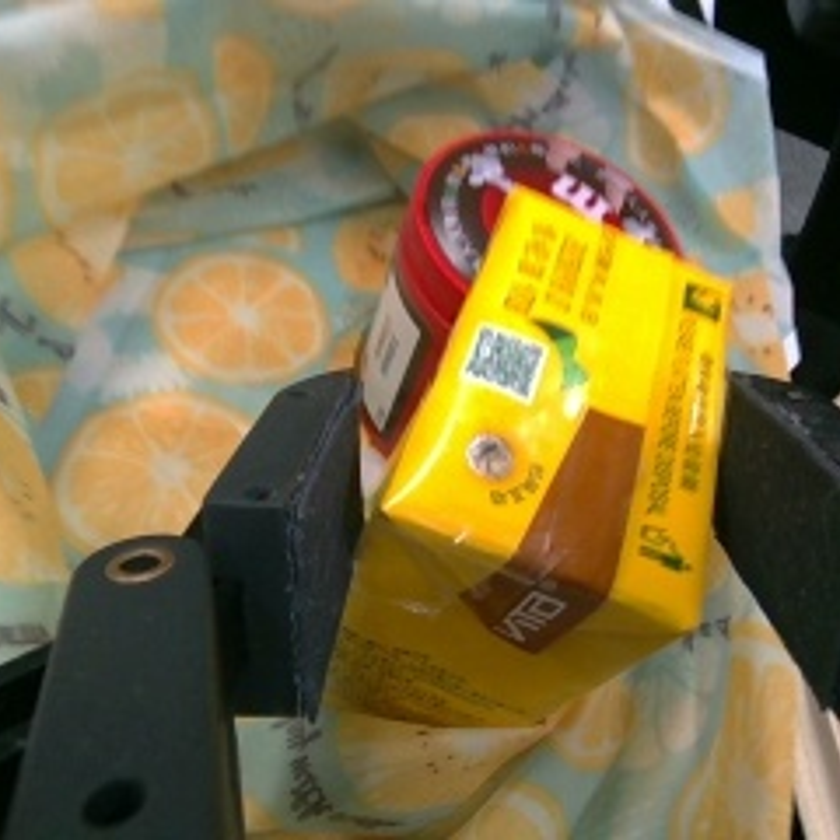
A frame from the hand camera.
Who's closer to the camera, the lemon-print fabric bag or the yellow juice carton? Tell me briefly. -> The yellow juice carton is closest.
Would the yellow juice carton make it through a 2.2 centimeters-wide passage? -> no
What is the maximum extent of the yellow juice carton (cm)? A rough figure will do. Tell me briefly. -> I'd guess 8 centimeters.
